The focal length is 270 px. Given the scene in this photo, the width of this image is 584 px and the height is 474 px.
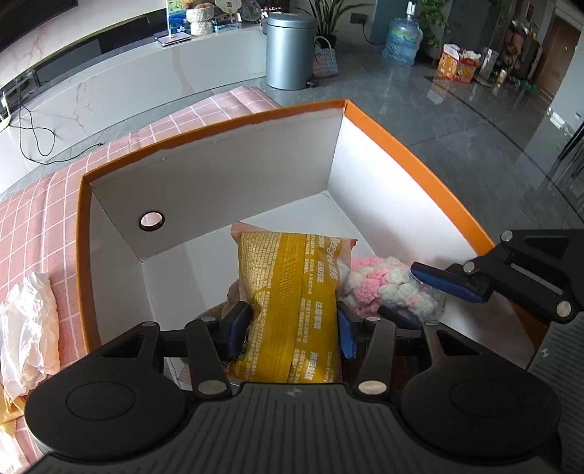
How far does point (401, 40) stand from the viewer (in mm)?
1555

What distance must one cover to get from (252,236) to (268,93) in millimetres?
1319

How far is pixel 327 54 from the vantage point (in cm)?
126.9

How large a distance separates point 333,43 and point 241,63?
59.5 cm

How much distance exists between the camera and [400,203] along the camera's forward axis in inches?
7.84

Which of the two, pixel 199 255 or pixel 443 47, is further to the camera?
pixel 443 47

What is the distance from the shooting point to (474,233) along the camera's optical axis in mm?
143

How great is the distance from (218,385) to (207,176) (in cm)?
16.9

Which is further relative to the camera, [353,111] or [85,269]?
[353,111]

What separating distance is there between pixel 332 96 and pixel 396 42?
107.6 cm

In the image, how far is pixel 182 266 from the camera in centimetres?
23.5

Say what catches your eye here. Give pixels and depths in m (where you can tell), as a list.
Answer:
- crumpled white plastic bag (29, 328)
- yellow printed packet (288, 276): 0.140 m
- pink checked cloth (43, 204)
- orange box (401, 145): 0.173 m
- water bottle (401, 39)
- grey bin (288, 50): 1.071 m

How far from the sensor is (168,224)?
8.59 inches

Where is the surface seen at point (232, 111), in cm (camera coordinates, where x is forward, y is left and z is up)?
(38.2, 9.5, 20.6)

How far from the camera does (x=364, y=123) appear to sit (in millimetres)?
197

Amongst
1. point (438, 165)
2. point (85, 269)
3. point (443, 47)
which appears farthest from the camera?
point (443, 47)

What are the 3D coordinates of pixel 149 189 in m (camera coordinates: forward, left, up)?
(0.177, 0.105, 0.040)

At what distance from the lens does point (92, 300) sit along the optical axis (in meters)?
0.10
